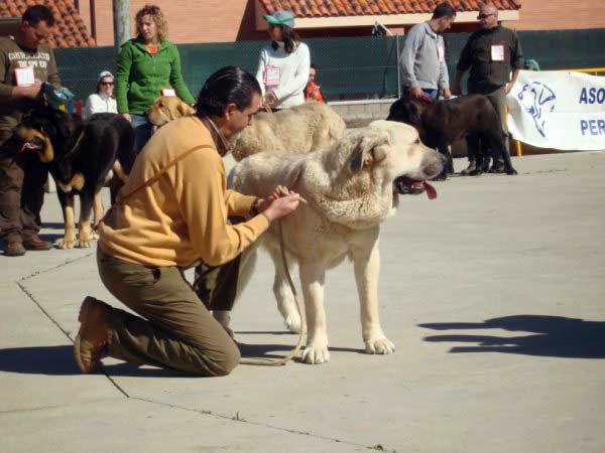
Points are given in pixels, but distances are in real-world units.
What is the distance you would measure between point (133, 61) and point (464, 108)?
5.57 meters

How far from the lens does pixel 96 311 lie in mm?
5512

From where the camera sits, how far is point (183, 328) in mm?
5387

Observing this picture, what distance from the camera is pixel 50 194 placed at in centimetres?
1502

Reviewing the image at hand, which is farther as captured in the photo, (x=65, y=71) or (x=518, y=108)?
(x=65, y=71)

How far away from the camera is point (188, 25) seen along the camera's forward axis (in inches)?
1243

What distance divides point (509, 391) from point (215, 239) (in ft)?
5.26

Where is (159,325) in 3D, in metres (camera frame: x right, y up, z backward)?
(-0.74, -0.51, -5.48)

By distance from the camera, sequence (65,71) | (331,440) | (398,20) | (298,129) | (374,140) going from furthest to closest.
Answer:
(398,20) > (65,71) > (298,129) > (374,140) > (331,440)

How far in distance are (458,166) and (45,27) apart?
863 cm

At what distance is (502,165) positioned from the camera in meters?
15.4

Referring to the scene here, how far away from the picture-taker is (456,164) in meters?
17.1

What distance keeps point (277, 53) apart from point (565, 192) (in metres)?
4.01

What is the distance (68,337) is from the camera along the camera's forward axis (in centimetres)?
641

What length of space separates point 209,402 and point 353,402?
2.23 feet

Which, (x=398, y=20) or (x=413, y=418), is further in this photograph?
(x=398, y=20)

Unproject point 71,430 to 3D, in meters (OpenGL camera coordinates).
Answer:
(-1.01, -0.89, -4.61)

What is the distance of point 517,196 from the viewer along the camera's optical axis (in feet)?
40.0

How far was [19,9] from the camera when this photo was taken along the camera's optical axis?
29.2 metres

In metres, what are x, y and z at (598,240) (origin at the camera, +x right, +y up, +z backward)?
(2.54, -0.12, -9.09)

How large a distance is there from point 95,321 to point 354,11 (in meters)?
28.0

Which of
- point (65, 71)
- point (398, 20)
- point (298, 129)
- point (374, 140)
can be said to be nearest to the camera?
point (374, 140)

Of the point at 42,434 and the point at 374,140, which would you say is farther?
the point at 374,140
